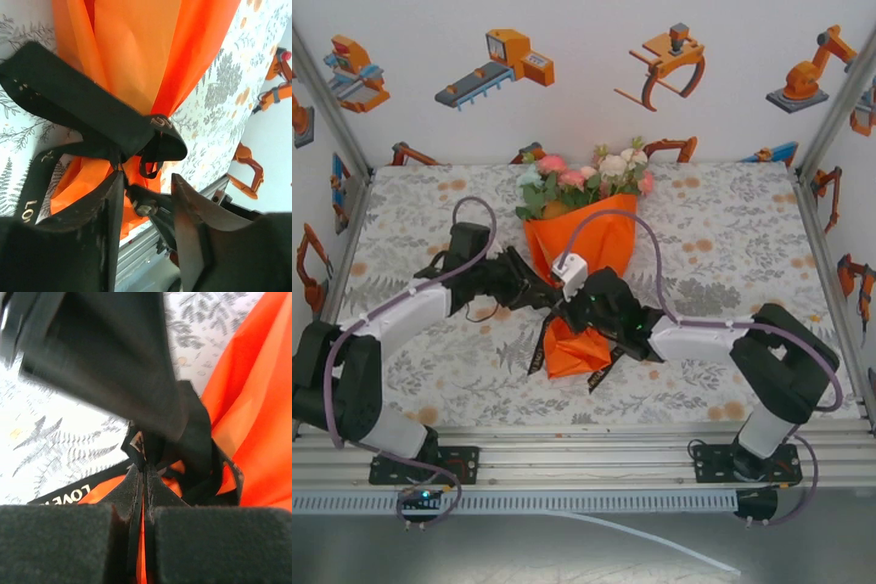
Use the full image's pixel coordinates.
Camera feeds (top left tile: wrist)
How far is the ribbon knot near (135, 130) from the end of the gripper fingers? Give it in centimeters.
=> The gap between the jaw tips and the ribbon knot near (135, 130) is about 3.0 centimetres.
